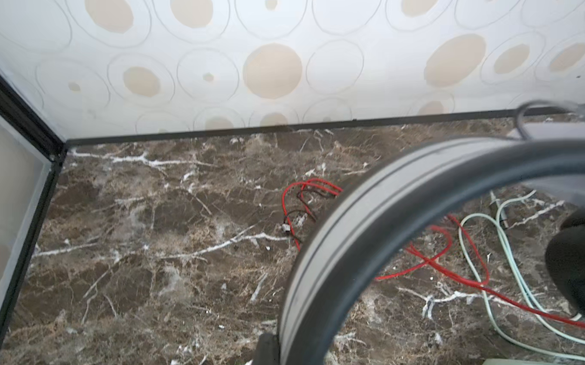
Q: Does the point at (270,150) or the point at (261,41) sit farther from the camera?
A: The point at (270,150)
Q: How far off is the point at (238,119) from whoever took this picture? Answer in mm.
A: 581 mm
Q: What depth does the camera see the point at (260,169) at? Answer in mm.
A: 520 mm
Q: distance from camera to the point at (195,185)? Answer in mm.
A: 499 mm
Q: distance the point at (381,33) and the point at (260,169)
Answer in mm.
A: 292 mm
